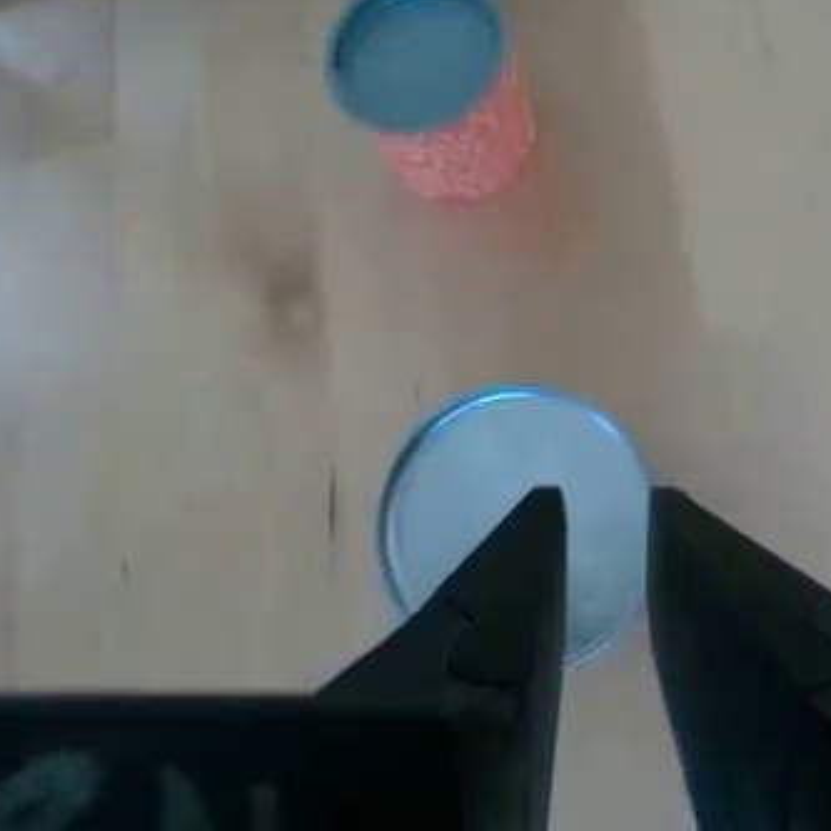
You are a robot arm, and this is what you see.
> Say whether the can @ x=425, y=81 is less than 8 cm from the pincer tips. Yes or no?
No.
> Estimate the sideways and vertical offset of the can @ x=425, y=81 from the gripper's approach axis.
4.8 cm left / 5.3 cm up.
